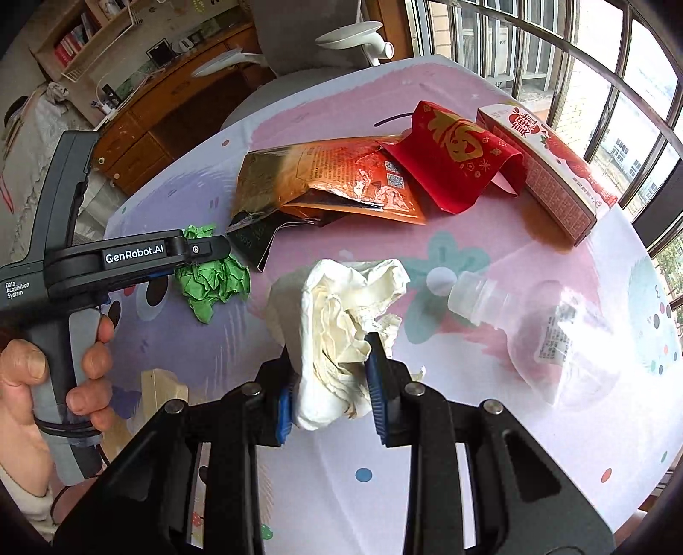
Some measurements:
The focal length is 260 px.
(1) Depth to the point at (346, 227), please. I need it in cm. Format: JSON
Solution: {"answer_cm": 19.9}
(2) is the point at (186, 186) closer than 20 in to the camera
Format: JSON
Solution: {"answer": true}
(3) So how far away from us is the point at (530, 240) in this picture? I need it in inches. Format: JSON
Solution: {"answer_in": 6.0}
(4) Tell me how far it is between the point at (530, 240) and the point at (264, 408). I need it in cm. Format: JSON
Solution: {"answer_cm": 19.5}
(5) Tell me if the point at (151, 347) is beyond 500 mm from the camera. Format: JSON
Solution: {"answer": false}
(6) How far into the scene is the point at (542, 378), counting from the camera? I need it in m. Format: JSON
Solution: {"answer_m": 0.115}
